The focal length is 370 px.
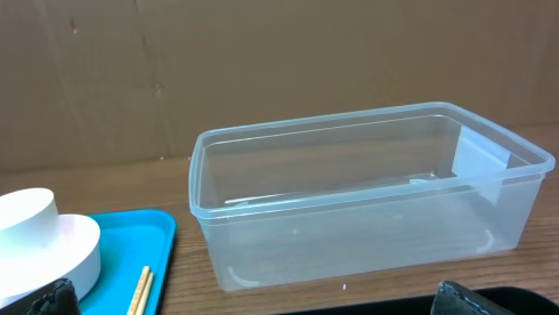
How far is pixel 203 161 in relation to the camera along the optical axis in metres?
0.402

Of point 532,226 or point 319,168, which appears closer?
point 532,226

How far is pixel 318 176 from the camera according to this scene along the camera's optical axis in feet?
1.635

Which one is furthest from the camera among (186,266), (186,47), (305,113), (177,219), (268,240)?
(305,113)

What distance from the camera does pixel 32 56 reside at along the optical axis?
54.7 cm

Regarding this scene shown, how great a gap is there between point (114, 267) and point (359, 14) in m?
0.475

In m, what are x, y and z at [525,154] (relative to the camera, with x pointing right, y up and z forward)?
(0.225, 0.002, 0.354)

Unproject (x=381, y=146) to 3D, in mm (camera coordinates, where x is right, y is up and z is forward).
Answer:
(131, 14, 490)

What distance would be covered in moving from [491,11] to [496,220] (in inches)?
14.54

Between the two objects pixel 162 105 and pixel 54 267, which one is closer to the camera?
pixel 54 267

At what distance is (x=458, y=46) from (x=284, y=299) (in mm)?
476

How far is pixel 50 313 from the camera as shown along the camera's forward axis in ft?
0.259

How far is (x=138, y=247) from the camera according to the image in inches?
16.26

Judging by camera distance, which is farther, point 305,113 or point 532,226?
point 305,113

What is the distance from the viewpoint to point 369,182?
50.8 centimetres

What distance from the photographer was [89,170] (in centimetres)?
61.5

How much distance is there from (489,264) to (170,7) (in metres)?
0.509

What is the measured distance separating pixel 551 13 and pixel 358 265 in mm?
507

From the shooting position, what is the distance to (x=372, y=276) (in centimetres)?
35.3

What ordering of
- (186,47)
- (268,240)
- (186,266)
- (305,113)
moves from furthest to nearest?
(305,113) > (186,47) > (186,266) > (268,240)

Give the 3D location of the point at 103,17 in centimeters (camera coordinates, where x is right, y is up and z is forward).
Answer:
(-26.0, 20.7, 53.0)

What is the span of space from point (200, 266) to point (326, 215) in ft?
0.504

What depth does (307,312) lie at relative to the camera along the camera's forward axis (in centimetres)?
26.9
